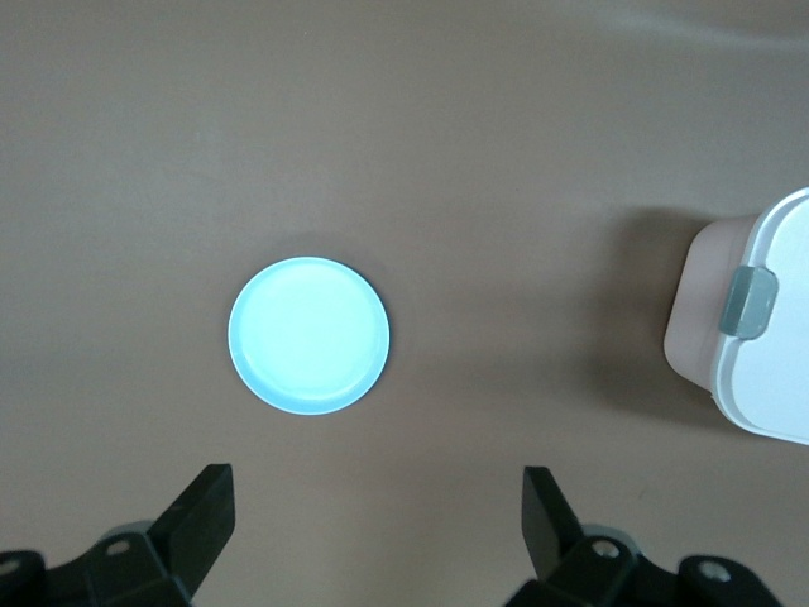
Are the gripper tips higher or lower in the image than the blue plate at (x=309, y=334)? lower
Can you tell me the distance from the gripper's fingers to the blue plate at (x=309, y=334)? 432 millimetres
